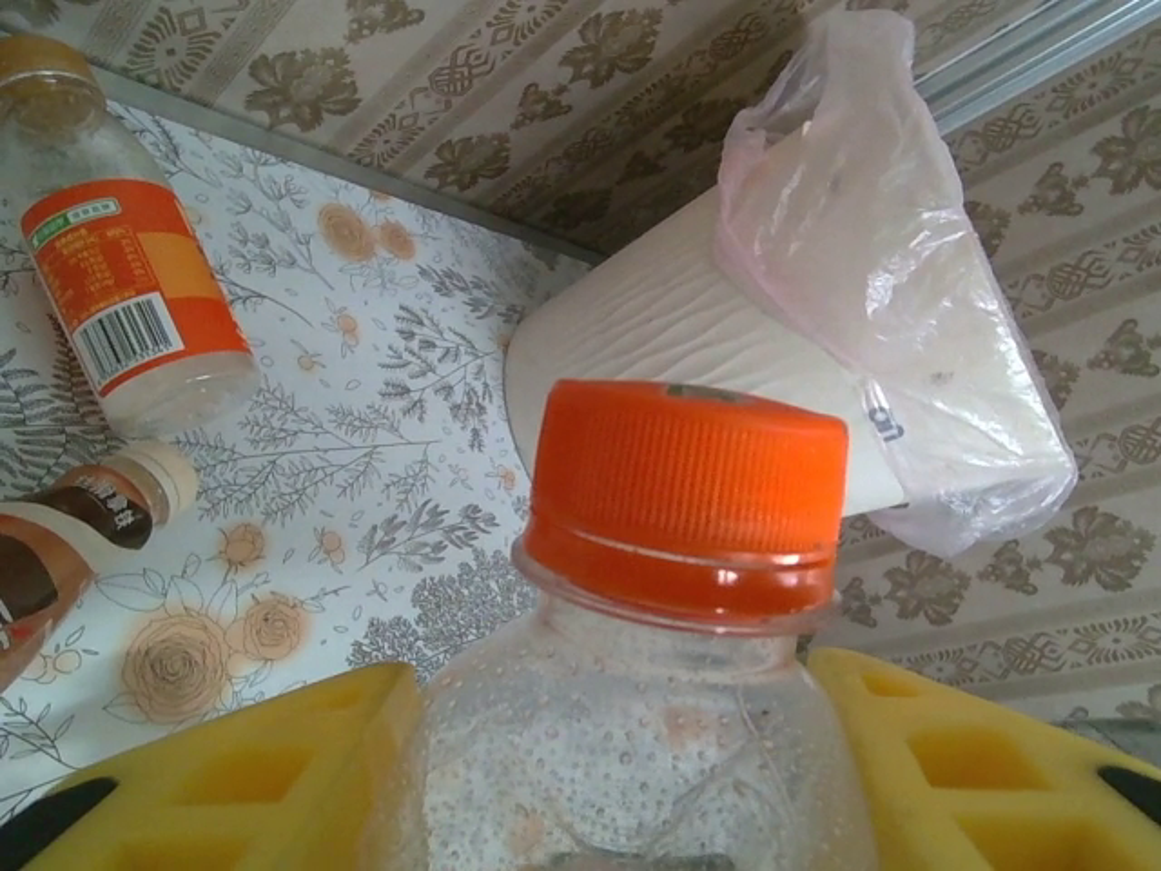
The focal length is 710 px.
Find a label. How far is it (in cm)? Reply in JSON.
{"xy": [122, 267], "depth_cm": 25.7}
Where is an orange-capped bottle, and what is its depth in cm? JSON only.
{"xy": [643, 726], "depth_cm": 7.0}
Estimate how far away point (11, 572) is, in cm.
20.2
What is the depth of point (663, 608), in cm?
7.1
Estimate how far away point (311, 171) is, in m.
0.43
